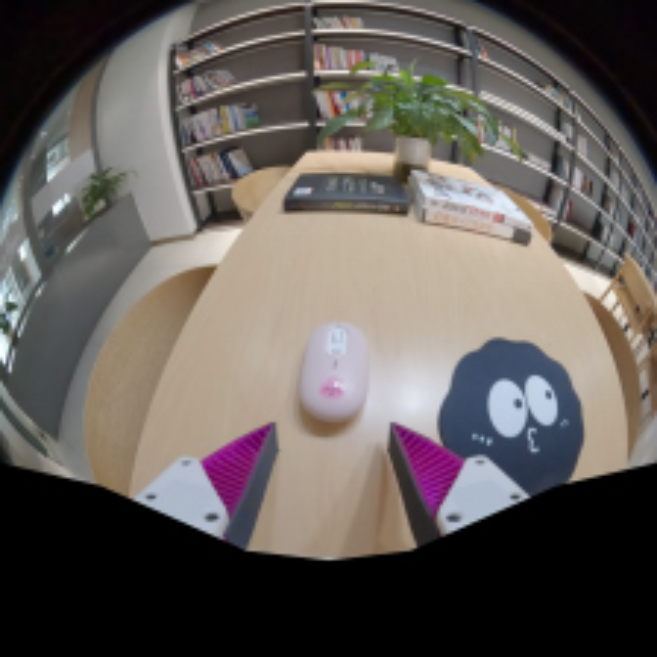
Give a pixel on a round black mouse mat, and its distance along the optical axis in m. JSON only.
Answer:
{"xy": [529, 409], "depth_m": 0.200}

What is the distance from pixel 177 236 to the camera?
1.99 m

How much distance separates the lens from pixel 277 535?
0.496 feet

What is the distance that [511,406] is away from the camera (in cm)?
20.6

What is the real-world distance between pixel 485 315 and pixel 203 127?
2239mm

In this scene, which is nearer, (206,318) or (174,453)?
(174,453)

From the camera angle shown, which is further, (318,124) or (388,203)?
(318,124)

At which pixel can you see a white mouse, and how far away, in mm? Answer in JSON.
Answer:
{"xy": [332, 371], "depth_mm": 211}

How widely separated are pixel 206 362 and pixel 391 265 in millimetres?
275

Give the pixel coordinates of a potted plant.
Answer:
(429, 112)

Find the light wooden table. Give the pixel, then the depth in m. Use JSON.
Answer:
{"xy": [265, 309], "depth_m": 0.307}

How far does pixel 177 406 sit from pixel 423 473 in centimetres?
24.0

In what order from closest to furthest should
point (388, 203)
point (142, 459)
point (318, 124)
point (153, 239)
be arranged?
point (142, 459) < point (388, 203) < point (318, 124) < point (153, 239)

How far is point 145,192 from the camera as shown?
158.2 cm

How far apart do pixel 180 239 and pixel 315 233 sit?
2209 millimetres

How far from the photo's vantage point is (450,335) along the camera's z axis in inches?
10.66

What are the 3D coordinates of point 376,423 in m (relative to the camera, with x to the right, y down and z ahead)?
(0.042, 0.085, 0.214)

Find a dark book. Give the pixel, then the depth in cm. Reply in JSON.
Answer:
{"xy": [347, 195], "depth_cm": 45.7}

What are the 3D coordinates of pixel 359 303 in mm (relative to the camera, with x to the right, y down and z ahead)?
(36, -29, 307)

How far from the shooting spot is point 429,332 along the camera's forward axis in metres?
0.28

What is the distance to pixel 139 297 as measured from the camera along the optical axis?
155.4cm

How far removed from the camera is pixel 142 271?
1782 millimetres
